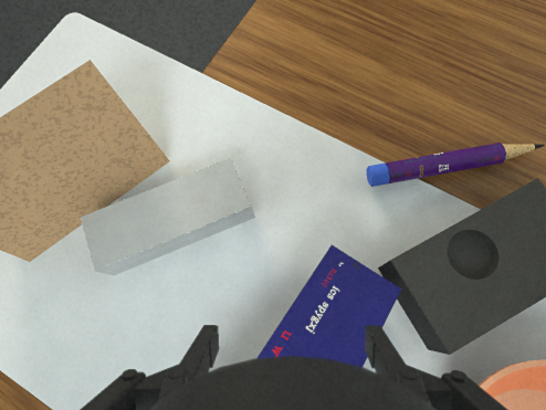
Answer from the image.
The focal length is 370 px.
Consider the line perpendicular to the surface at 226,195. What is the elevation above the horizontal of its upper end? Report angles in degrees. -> 90 deg
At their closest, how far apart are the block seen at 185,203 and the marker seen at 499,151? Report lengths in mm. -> 86 mm
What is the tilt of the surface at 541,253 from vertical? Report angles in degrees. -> 90 deg
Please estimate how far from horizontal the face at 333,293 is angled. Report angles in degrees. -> 16 deg
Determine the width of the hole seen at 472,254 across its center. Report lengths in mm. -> 30 mm
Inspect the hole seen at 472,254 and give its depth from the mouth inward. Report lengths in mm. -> 8 mm
